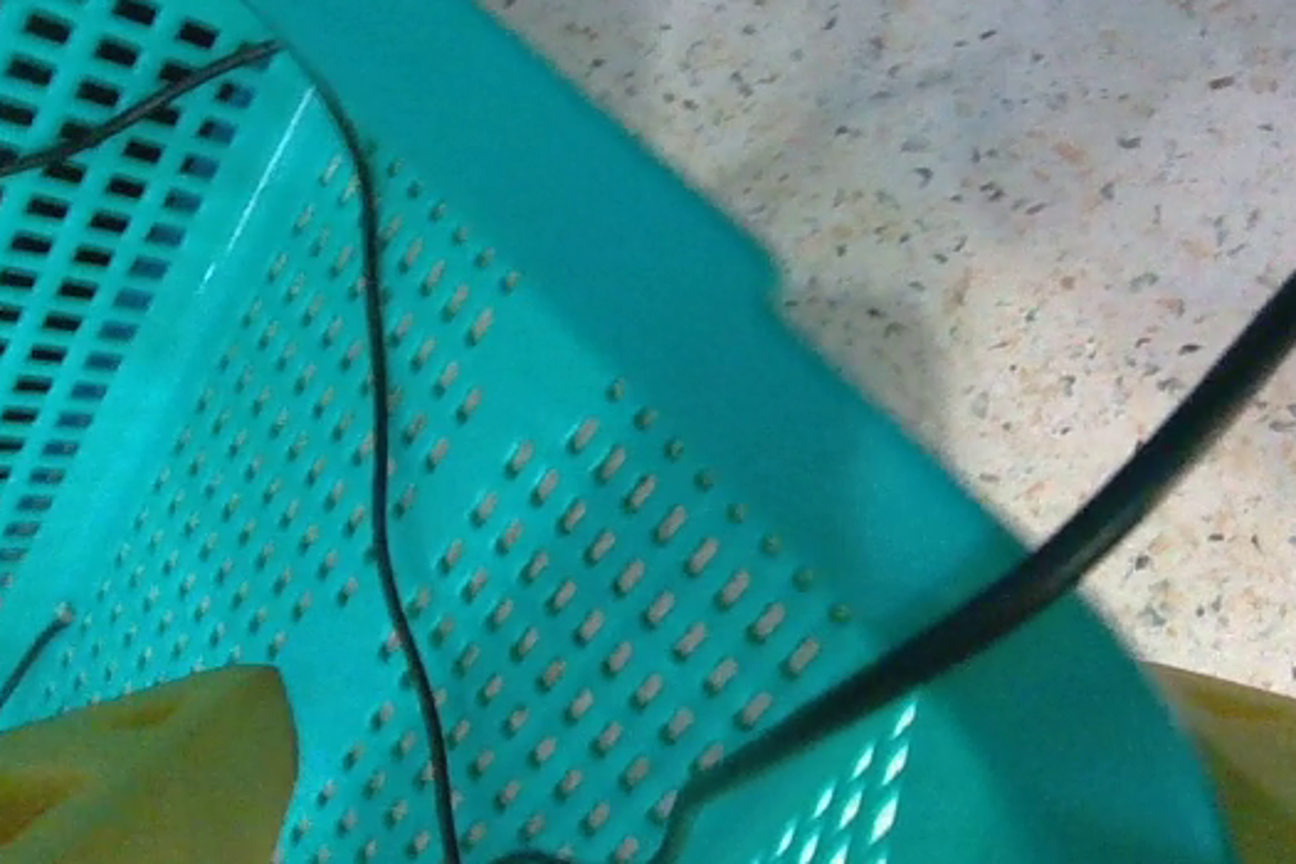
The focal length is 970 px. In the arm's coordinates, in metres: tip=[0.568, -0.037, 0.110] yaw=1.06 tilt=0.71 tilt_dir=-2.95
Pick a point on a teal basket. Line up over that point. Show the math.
Teal basket: at (660, 529)
Where the gripper would land: (927, 573)
Error right in the image ~ -0.053 m
Error up in the image ~ 0.006 m
Image right, in the arm's axes = (cos(yaw), sin(yaw)) = (cos(1.06), sin(1.06)) = (0.489, 0.872)
Image up, in the arm's axes = (-sin(yaw), cos(yaw)) = (-0.872, 0.489)
Move = error right * image right + error up * image up = -0.053 * (0.489, 0.872) + 0.006 * (-0.872, 0.489) = (-0.031, -0.043) m
Target = tip + move = (0.568, -0.037) + (-0.031, -0.043) = (0.537, -0.080) m
Length of the move = sqrt((-0.031)**2 + (-0.043)**2) = 0.053 m
Lined up already (within 0.02 m)? 0.053 >= 0.02, so no
